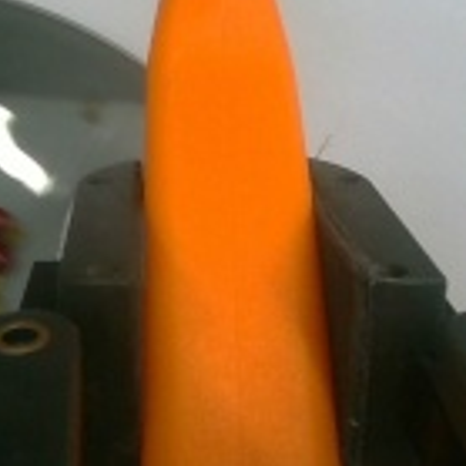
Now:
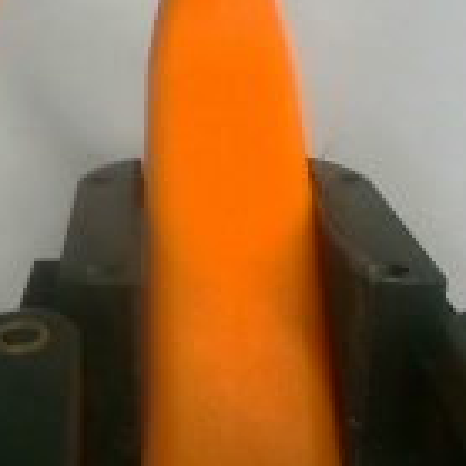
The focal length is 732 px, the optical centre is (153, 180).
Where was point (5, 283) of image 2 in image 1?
out of view
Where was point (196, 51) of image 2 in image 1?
moved
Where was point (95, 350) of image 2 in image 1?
on the gripper
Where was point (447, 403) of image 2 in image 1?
on the gripper
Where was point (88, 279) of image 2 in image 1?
on the gripper
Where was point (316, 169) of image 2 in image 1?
on the gripper
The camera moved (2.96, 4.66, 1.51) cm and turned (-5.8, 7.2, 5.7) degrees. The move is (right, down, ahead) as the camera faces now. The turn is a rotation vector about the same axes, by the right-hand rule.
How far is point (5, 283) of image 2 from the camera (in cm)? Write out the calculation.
Match in image 1: out of view, so can't triangulate
Depth ≈ 15.8 cm
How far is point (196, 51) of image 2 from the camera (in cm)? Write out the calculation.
Match in image 1: it moved, so can't triangulate
Depth ≈ 10.9 cm
